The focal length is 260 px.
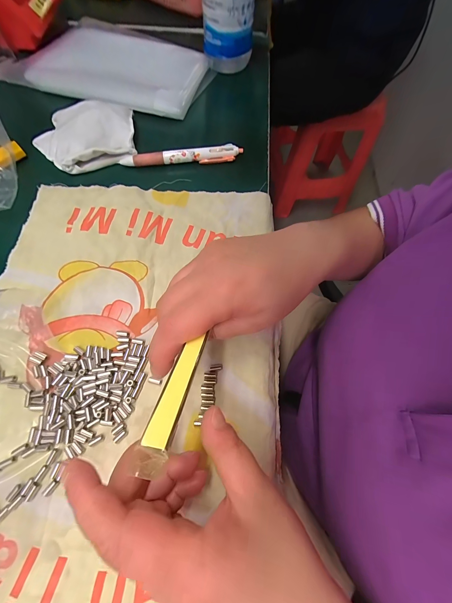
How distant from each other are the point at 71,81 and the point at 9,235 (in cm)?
21.5

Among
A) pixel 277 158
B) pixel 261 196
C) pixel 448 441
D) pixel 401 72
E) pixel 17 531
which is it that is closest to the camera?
pixel 448 441

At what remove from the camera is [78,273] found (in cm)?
24.9

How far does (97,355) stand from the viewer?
0.216 m

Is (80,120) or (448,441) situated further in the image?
(80,120)

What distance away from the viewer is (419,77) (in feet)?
2.805

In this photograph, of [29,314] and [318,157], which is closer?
[29,314]

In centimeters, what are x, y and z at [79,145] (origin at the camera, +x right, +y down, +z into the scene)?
(-17.0, -18.0, 29.7)

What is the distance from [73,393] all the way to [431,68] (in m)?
1.347

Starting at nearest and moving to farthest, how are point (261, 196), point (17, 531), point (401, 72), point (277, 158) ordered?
point (17, 531)
point (261, 196)
point (401, 72)
point (277, 158)

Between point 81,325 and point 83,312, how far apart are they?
1.3 centimetres

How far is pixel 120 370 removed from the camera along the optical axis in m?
0.212

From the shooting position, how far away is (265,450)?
19.8 centimetres

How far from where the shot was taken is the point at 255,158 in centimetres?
31.8

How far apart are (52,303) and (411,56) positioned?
1.114 metres

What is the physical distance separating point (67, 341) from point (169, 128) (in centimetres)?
29.9

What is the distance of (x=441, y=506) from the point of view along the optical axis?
0.148 meters

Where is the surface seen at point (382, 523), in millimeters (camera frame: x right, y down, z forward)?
(102, 145, 165)

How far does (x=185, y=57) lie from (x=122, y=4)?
0.296 m

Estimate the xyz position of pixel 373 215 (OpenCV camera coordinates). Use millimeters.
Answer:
(155, -90, 266)

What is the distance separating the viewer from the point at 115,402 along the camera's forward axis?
0.203m

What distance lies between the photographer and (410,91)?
0.893 metres

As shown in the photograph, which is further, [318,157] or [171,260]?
[318,157]
